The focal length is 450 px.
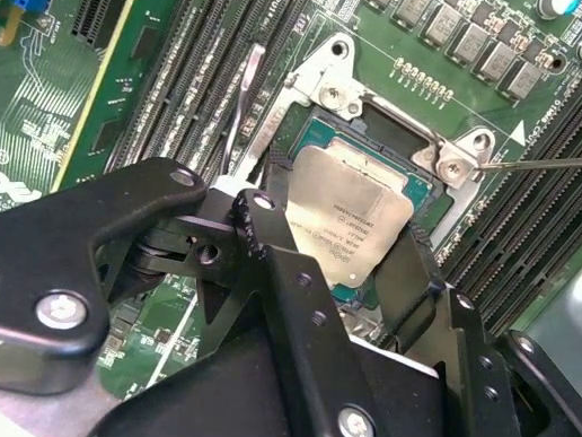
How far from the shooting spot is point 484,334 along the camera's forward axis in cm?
10.7

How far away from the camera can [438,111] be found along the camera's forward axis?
0.479ft

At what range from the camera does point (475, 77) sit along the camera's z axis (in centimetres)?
14.2

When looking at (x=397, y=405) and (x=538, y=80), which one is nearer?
(x=397, y=405)

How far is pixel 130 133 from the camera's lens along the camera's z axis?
151mm

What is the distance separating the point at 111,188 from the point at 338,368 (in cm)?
5.7

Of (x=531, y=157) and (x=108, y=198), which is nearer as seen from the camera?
(x=108, y=198)

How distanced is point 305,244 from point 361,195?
0.084ft

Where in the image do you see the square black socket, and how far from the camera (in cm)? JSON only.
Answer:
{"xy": [397, 118], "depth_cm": 14.4}

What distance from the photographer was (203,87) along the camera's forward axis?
14.5 cm

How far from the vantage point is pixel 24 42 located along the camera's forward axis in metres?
0.145

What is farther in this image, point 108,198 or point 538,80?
point 538,80

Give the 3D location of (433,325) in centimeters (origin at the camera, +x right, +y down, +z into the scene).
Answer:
(3.7, 2.8, 11.4)

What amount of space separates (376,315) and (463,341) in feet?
0.241

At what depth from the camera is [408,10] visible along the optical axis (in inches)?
5.15

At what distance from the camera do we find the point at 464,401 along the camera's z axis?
3.13 inches

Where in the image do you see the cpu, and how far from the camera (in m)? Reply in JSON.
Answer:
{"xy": [346, 215], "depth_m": 0.147}

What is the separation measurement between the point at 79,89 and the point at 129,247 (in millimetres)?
83

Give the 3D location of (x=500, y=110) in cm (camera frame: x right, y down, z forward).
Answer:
(6.9, -3.6, 14.5)
